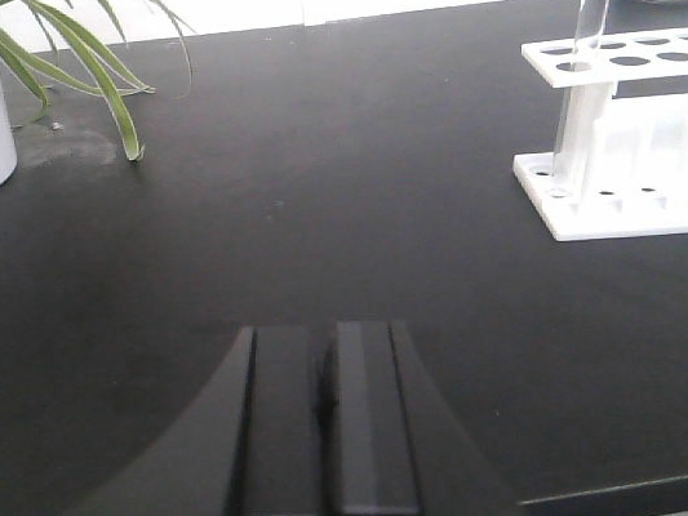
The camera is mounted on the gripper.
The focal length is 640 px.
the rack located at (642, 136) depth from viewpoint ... 16.0 inches
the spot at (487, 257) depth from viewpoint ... 15.4 inches
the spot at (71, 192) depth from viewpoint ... 19.4 inches
